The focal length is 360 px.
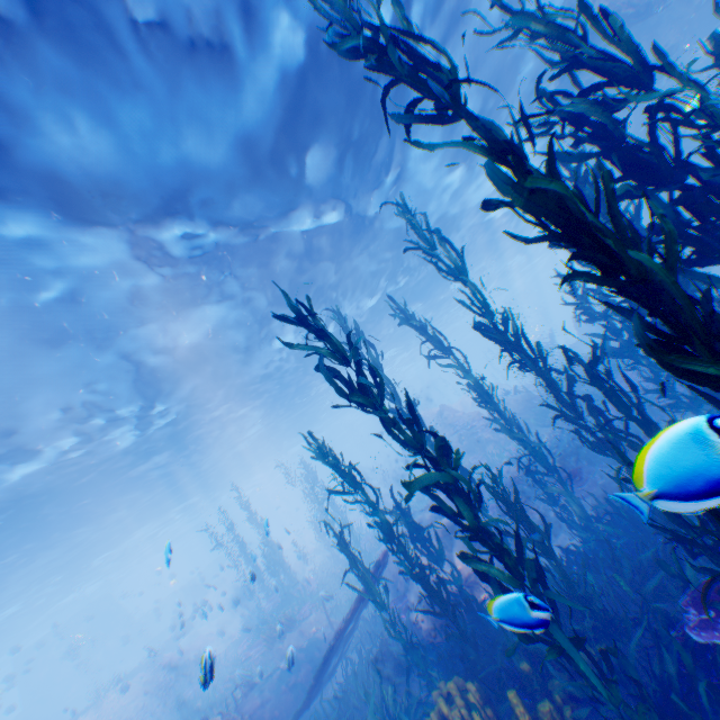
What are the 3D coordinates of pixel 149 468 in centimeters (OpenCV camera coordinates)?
(-1359, 699, 2319)

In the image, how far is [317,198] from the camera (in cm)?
1235

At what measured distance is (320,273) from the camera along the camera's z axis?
54.5 ft

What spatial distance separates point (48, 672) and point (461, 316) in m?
62.3

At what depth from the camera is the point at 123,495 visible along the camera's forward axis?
79.7ft

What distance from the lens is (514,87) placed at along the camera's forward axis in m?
14.2

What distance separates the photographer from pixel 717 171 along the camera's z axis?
3.28 m

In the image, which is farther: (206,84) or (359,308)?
(359,308)

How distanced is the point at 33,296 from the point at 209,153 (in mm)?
5564

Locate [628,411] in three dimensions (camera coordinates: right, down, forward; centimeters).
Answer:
(380, 72, 510)

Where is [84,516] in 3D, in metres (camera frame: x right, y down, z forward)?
(-17.63, 10.06, 23.08)

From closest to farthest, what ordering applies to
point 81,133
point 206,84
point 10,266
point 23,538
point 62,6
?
1. point 62,6
2. point 81,133
3. point 206,84
4. point 10,266
5. point 23,538

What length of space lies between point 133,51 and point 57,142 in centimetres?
217

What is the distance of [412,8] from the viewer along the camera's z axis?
8875 millimetres

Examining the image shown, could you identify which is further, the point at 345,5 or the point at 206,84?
the point at 206,84

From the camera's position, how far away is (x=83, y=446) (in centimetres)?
1597

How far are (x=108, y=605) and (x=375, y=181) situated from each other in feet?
179

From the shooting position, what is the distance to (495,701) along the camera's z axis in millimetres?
5531

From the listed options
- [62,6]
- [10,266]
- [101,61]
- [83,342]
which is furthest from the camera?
[83,342]

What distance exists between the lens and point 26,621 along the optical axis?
3669 centimetres

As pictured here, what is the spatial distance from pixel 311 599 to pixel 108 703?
14.2 m

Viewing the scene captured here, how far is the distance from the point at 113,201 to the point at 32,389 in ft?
23.7

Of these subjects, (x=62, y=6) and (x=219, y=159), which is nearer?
(x=62, y=6)
